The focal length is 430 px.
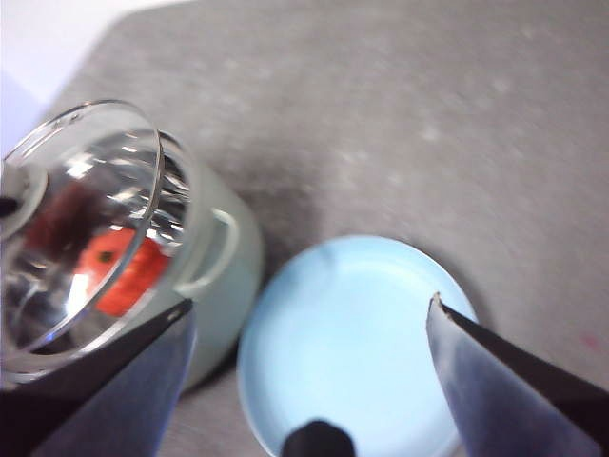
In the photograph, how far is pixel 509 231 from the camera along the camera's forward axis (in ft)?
1.202

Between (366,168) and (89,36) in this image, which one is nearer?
(366,168)

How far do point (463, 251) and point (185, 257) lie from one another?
0.761ft

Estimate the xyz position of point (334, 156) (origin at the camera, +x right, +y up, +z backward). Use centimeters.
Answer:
(2.5, 8.0, -48.7)

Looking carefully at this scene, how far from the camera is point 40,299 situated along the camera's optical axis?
385mm

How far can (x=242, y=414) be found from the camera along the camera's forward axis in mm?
374

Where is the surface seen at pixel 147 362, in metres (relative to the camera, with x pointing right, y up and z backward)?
(-0.037, -0.030, -0.095)

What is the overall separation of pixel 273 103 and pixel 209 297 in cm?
33.0

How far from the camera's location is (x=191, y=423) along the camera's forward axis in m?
0.388

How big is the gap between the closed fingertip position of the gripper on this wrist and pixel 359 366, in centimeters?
24.1

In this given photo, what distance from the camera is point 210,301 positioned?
33.7 centimetres

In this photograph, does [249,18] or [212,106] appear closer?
[212,106]

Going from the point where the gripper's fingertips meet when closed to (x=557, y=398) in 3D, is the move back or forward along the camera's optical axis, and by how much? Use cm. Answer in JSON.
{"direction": "back", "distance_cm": 5.6}

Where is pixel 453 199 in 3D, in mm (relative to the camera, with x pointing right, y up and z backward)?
(132, 26, -402)

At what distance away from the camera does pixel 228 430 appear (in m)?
0.372

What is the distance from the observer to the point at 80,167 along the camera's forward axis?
1.370 feet

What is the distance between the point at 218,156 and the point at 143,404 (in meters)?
0.495

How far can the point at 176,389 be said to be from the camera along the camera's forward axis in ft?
0.375

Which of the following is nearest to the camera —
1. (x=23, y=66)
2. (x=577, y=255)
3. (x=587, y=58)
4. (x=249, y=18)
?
(x=577, y=255)

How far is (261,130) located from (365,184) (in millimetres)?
182

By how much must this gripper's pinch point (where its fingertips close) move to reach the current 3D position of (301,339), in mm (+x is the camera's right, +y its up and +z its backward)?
(-10, -75, -250)

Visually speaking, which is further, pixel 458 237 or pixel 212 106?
pixel 212 106

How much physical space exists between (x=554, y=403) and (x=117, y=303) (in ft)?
1.220

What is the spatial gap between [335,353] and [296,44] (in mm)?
459

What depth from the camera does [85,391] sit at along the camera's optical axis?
0.077m

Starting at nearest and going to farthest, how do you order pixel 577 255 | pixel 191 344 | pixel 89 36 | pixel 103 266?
pixel 191 344 < pixel 577 255 < pixel 103 266 < pixel 89 36

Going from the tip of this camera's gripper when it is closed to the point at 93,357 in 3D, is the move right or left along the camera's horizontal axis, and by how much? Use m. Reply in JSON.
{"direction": "left", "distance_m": 0.046}
